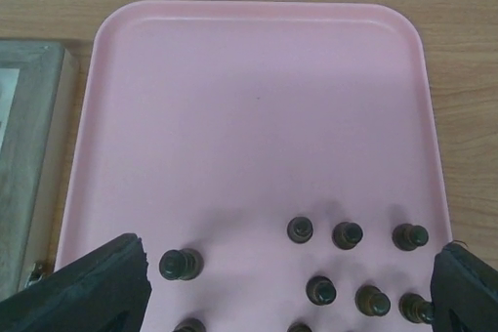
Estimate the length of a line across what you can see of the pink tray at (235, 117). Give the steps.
Actual size ≈ 22.5 cm
Opposite edges: (71, 181), (442, 181)
Size in the image = 442 − 71 = 371 px
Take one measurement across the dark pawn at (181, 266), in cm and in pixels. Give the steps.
Actual size ≈ 1.3 cm
Opposite edges: (181, 250), (181, 278)
Size in the image = 278 − 250 = 28 px
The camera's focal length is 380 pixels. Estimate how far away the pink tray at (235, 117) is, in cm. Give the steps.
Depth = focal length × actual size ÷ size in the image = 380 × 22.5 ÷ 371 = 23.0 cm
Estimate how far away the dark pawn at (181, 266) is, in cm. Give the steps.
Depth = focal length × actual size ÷ size in the image = 380 × 1.3 ÷ 28 = 17.6 cm
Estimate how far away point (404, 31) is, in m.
0.275
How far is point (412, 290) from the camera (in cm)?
22.1
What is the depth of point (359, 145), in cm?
25.0
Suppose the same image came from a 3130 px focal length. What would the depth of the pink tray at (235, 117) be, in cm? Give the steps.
Depth = focal length × actual size ÷ size in the image = 3130 × 22.5 ÷ 371 = 189.8 cm
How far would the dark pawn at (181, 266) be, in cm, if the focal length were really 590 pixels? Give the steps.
Depth = focal length × actual size ÷ size in the image = 590 × 1.3 ÷ 28 = 27.4 cm
